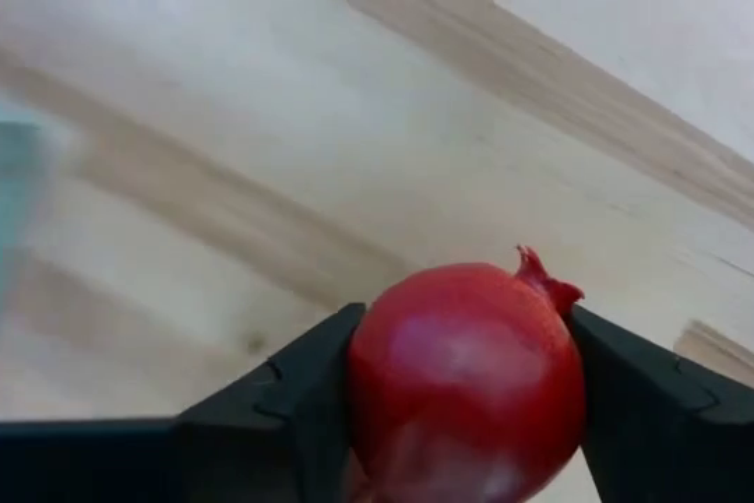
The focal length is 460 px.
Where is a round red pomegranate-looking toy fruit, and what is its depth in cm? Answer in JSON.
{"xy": [465, 379], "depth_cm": 7.6}
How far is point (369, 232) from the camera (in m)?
0.135
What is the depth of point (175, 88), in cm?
12.9
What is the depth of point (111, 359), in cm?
15.3
